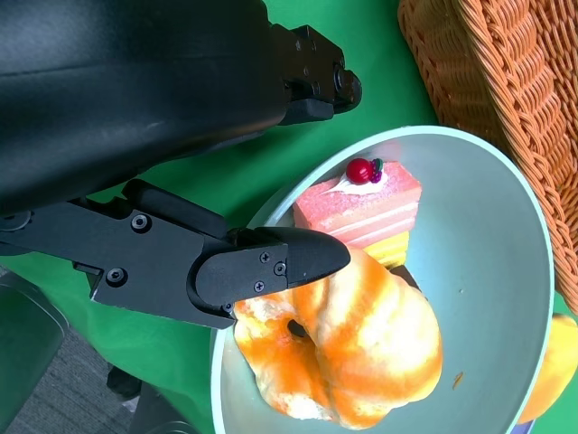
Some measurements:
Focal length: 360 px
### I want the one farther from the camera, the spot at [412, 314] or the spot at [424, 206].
The spot at [424, 206].

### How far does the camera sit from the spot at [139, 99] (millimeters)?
Roughly 66 millimeters.

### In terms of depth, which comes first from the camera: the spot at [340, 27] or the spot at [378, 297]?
The spot at [378, 297].

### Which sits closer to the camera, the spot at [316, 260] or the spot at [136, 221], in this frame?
The spot at [136, 221].

